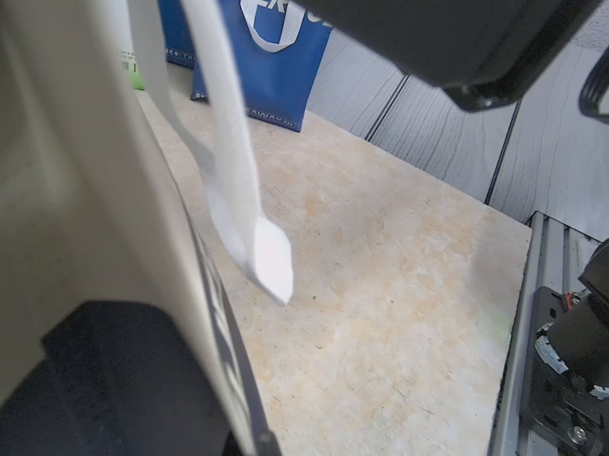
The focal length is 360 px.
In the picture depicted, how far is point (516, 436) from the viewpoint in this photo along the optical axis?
329mm

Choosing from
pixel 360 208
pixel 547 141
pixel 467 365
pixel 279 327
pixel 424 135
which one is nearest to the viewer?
pixel 279 327

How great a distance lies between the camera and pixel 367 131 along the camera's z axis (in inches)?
28.75

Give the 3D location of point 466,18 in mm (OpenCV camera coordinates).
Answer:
(26, -33, 67)

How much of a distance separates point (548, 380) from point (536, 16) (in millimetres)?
383

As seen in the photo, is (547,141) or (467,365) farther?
(547,141)

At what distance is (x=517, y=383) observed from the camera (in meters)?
0.370

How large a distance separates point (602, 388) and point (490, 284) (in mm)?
135

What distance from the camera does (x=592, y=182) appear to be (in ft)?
2.001

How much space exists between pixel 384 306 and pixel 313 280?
7.4 cm

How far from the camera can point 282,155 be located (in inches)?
21.24

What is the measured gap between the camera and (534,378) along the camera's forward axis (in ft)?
1.202

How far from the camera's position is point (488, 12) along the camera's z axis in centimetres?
6.8

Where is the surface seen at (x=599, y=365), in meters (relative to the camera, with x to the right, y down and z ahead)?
(0.245, 0.110, 0.360)

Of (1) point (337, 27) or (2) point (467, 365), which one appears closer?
(1) point (337, 27)

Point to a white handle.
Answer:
(232, 117)

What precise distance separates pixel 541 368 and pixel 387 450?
190mm

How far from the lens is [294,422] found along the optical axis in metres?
0.262
